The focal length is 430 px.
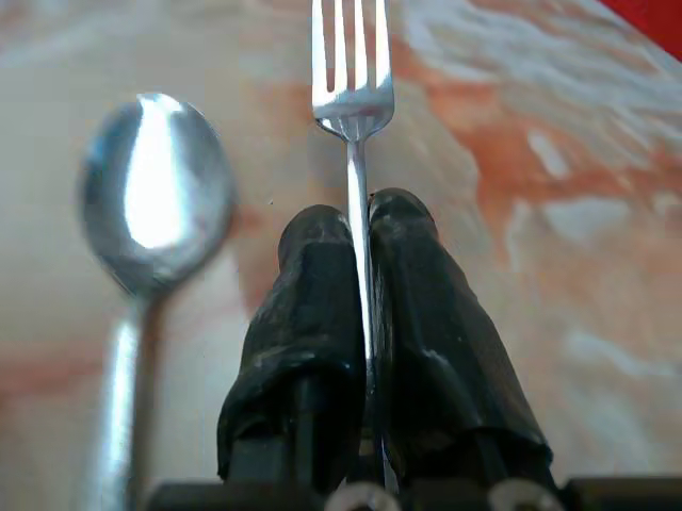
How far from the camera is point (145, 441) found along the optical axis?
0.303ft

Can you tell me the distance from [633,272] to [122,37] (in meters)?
0.222

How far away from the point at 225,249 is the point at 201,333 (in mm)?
26

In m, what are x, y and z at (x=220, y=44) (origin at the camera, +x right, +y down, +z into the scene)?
(-0.054, -0.092, 0.192)

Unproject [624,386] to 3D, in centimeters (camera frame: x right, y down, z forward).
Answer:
(7.6, 3.7, 11.3)

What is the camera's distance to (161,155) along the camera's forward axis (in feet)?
0.380

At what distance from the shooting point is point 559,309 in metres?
0.127

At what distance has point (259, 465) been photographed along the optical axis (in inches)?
2.46

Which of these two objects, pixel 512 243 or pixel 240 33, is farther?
pixel 240 33

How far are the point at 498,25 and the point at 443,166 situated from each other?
0.126 metres

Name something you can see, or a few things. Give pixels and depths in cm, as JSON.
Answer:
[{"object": "fork", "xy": [357, 109], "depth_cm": 12.6}]

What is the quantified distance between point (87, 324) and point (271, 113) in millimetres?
98

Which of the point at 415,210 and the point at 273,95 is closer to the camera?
the point at 415,210

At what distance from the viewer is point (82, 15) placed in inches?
7.78

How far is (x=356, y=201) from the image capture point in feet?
0.373

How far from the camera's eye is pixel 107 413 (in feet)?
0.310

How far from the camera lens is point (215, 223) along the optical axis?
120mm

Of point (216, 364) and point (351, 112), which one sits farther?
point (351, 112)
